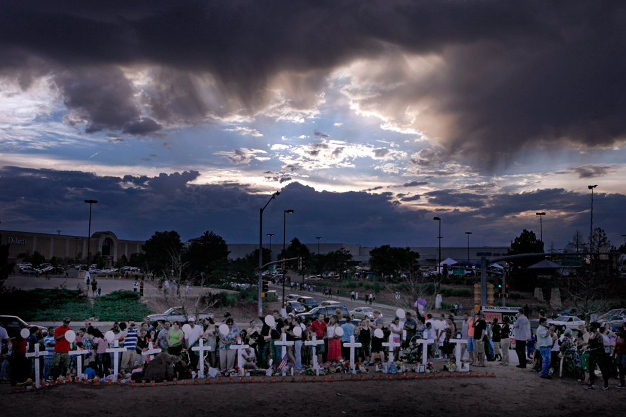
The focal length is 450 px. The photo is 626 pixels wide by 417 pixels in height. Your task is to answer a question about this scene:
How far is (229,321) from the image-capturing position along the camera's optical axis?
12.0 meters

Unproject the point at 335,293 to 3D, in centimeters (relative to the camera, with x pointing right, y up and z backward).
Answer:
(285, -1060, -5642)

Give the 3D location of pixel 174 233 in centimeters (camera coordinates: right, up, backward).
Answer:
(-1838, -337, -6023)

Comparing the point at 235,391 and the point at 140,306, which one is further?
the point at 140,306

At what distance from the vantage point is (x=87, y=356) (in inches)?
468

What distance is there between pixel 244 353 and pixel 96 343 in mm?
3793

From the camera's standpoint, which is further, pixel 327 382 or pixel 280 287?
pixel 280 287

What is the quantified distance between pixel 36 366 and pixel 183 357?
11.1ft

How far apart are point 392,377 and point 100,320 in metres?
26.2

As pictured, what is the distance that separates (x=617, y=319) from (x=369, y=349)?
25602mm

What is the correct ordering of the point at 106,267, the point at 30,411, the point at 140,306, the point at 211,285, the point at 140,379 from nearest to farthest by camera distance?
the point at 30,411, the point at 140,379, the point at 140,306, the point at 211,285, the point at 106,267

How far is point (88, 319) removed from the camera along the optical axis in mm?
31488

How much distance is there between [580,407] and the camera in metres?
9.47

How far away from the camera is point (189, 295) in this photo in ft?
135

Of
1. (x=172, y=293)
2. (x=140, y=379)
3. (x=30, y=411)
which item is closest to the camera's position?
(x=30, y=411)

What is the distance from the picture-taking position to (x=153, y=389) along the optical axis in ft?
34.6

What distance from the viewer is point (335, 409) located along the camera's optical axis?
8952 mm

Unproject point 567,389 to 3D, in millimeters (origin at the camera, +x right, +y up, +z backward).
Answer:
(6196, -4428, -10983)

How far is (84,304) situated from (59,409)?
1273 inches

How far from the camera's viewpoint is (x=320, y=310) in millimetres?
29370

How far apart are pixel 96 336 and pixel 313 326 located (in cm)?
570

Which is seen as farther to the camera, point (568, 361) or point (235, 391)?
point (568, 361)

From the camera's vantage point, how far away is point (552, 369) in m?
12.8
